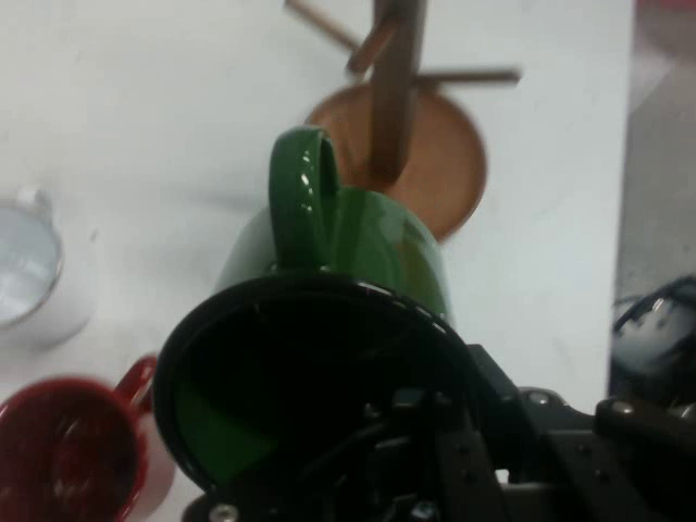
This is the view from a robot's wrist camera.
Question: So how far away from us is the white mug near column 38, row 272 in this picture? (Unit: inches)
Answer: 16.3 inches

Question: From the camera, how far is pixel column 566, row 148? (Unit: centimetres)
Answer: 55.1 centimetres

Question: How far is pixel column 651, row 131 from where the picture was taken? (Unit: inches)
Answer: 49.5 inches

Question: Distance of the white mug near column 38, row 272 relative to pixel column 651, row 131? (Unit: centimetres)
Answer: 116.8 centimetres

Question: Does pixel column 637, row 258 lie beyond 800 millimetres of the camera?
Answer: yes

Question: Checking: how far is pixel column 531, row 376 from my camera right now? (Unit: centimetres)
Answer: 49.6 centimetres

